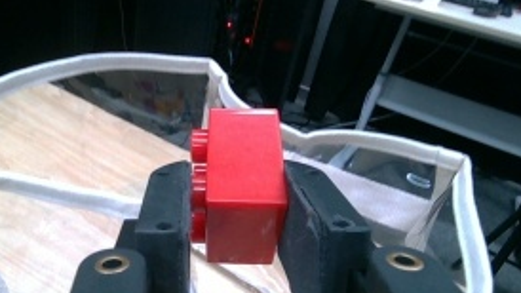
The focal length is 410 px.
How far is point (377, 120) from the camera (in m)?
1.995
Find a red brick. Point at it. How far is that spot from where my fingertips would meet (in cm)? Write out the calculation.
Where the fingertips would meet: at (233, 189), depth ≈ 11.2 cm
Red brick: at (240, 185), depth ≈ 9.9 cm
Forward = object depth − fingertip depth = 9.9 − 11.2 = -1.3 cm
Right of the fingertips ≈ 0.1 cm
Down from the fingertips ≈ -0.2 cm
Distance = √(forward² + right² + down²) = √((-1.3)² + 0.1² + (-0.2)²) = 1.3 cm
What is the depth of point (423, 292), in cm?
6.2
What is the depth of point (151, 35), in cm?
159.5
